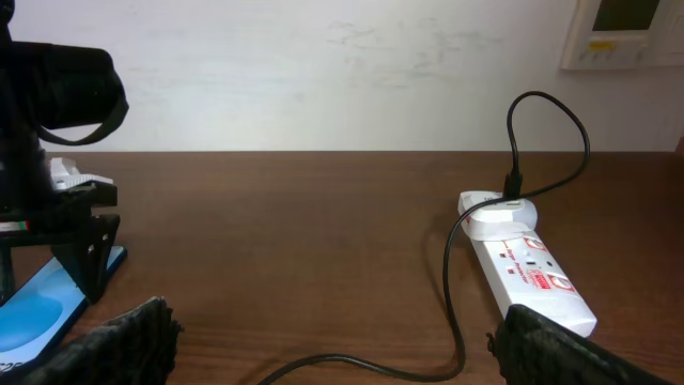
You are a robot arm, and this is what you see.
The spot at pixel column 49, row 34 — depth? I need it in cm.
I'd say 55.0 centimeters.
Is the spot at pixel column 400, row 111 in front of the spot at pixel column 86, row 67, as seen from the camera? (yes/no)
no
Work out how far the spot at pixel column 258, row 71 is from the camera's viewpoint. I need it in cm.
56.7 centimeters, roughly.
Which is farther out, the spot at pixel column 492, row 64 or the spot at pixel column 17, row 139?
Looks like the spot at pixel column 492, row 64.
